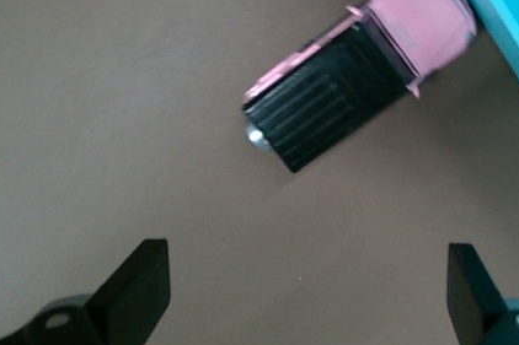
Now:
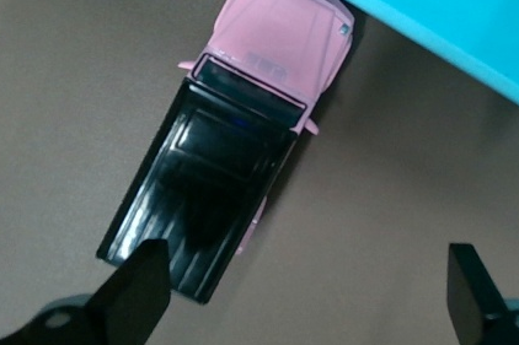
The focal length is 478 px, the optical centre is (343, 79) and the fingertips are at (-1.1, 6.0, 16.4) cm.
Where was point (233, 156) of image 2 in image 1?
[362, 85]
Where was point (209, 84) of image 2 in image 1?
[365, 30]
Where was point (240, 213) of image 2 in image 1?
[345, 125]
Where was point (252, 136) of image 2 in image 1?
[380, 78]
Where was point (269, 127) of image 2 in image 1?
[393, 77]
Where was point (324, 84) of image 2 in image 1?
[437, 66]
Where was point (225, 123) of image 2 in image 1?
[367, 61]
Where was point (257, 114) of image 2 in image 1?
[389, 65]
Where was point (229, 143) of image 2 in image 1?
[364, 75]
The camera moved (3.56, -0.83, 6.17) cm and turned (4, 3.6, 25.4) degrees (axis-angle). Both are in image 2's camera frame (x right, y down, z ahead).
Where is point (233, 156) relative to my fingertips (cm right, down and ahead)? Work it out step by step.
In image 1: (362, 85)
Lens distortion: small
Without the rotation = (362, 85) rotated by (-4, -3.6, -25.4) degrees = (341, 115)
Parallax in x = 341 - 233 = 108 px
Pixels from centre = 341 - 343 = -2 px
Depth = (focal length · move right - pixels from centre · move ahead) / parallax = (478 · 3.56 - (-2) · 6.17) / 108 = (1701.68 - (-12.34)) / 108 = 1714.02 / 108 = 15.9 cm
Right of the camera = (x - centre x) · depth / focal length = (233 - 343) · 15.9 / 478 = -3.7 cm
Down from the camera = (y - centre y) · depth / focal length = (156 - 79) · 15.9 / 478 = 2.6 cm
Offset = (right, down, depth) - fingertips = (-3.7, 2.6, 15.9) - (-1.1, 6.0, 16.4) = (-2.6, -3.4, -0.5) cm
Between the fingers? no
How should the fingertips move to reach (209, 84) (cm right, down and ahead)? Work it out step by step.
In image 1: (365, 30)
Lens distortion: small
Without the rotation = (365, 30) rotated by (-4, -3.6, -25.4) degrees = (320, 64)
Parallax in x = 320 - 209 = 111 px
Pixels from centre = 320 - 343 = -23 px
Depth = (focal length · move right - pixels from centre · move ahead) / parallax = (478 · 3.56 - (-23) · 6.17) / 111 = (1701.68 - (-141.91)) / 111 = 1843.59 / 111 = 16.6 cm
Right of the camera = (x - centre x) · depth / focal length = (209 - 343) · 16.6 / 478 = -4.7 cm
Down from the camera = (y - centre y) · depth / focal length = (84 - 79) · 16.6 / 478 = 0.2 cm
Offset = (right, down, depth) - fingertips = (-4.7, 0.2, 16.6) - (-1.1, 6.0, 16.4) = (-3.6, -5.8, 0.2) cm
Between the fingers? no
